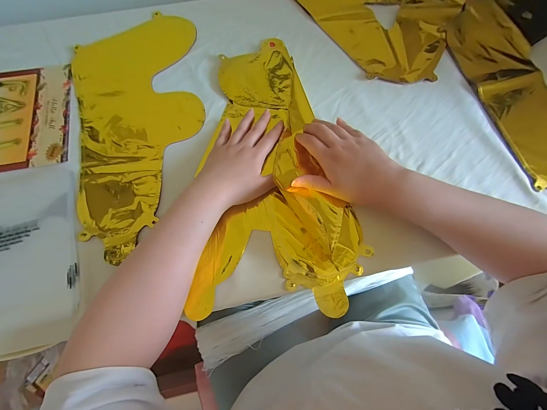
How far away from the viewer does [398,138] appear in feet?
1.284

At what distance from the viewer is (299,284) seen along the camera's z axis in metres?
0.322

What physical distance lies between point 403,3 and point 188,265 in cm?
59.8

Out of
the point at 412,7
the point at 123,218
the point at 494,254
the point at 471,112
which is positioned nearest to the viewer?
the point at 494,254

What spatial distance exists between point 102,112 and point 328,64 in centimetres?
38.8

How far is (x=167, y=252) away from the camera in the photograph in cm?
27.7

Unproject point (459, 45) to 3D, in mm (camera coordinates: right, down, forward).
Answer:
(332, -285, 441)

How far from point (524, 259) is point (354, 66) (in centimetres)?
36.3

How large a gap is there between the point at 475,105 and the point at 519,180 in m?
0.137

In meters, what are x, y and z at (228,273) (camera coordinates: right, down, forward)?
(-0.060, 0.091, 0.327)

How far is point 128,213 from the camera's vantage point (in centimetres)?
34.6

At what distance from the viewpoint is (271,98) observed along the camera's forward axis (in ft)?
1.341

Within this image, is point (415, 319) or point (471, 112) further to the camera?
point (415, 319)

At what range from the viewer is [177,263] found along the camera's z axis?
279 mm

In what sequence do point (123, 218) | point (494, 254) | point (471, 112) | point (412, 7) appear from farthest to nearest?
1. point (412, 7)
2. point (471, 112)
3. point (123, 218)
4. point (494, 254)

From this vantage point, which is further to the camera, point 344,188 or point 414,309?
point 414,309

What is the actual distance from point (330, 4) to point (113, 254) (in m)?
0.577

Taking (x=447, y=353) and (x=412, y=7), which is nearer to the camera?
(x=447, y=353)

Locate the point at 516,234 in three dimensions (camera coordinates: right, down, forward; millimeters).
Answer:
(272, 34, 276)

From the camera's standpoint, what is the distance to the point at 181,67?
1.410 feet

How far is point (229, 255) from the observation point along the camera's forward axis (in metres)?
0.334

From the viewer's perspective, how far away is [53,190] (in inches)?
13.84

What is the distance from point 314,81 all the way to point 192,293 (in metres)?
0.387
